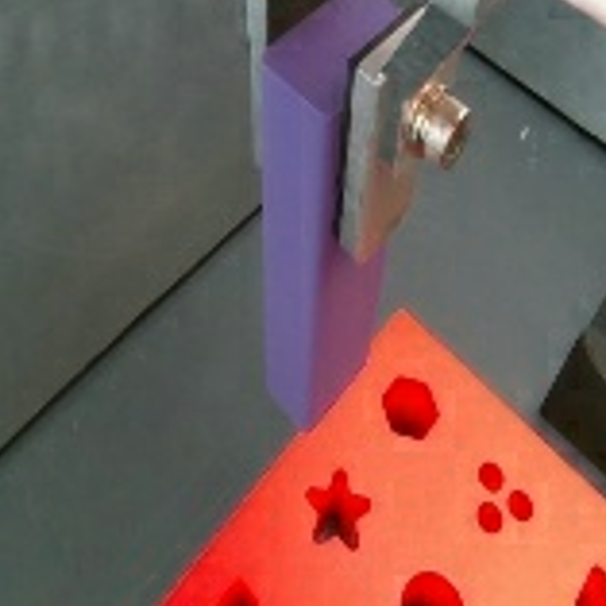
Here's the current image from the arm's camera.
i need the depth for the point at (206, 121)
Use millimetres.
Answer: The camera is 465 millimetres from the point at (206, 121).
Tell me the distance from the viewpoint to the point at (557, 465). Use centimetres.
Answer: Maybe 36.7 centimetres.
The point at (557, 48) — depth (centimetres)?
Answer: About 58.7 centimetres.
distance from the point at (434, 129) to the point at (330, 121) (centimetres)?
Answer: About 2.4 centimetres.
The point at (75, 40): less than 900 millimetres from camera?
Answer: Yes
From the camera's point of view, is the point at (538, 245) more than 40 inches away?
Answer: No
